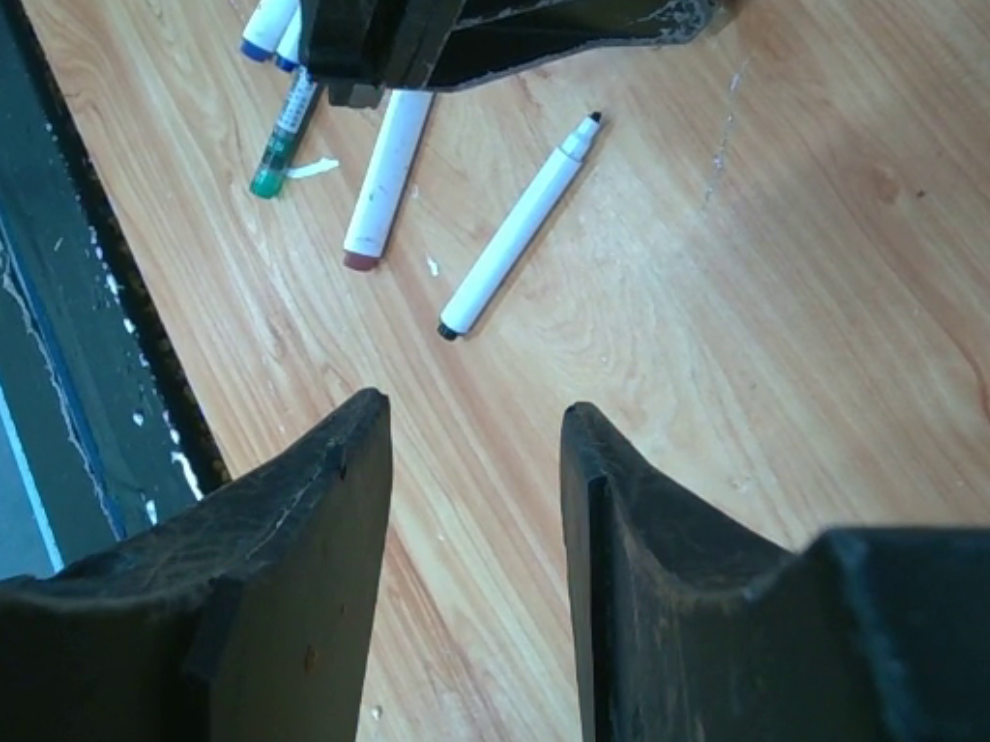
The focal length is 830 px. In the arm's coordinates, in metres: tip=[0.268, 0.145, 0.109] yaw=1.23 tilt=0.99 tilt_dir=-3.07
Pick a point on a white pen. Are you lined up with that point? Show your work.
White pen: pixel (517, 230)
Where the gripper would land if lowered straight down: (671, 375)
Gap right in the image ≈ -0.046 m
Gap up in the image ≈ 0.043 m
Image right, in the arm's axes = (cos(yaw), sin(yaw)) = (cos(1.23), sin(1.23)) = (0.334, 0.942)
Image up, in the arm's axes = (-sin(yaw), cos(yaw)) = (-0.942, 0.334)
Move = gap right · image right + gap up · image up = -0.046 · (0.334, 0.942) + 0.043 · (-0.942, 0.334) = (-0.056, -0.029) m
Target = tip + move = (0.268, 0.145) + (-0.056, -0.029) = (0.212, 0.116) m
Length of the move = √((-0.056)² + (-0.029)²) = 0.063 m
Lined up (within 0.02 m)? 0.063 ≥ 0.02, so no
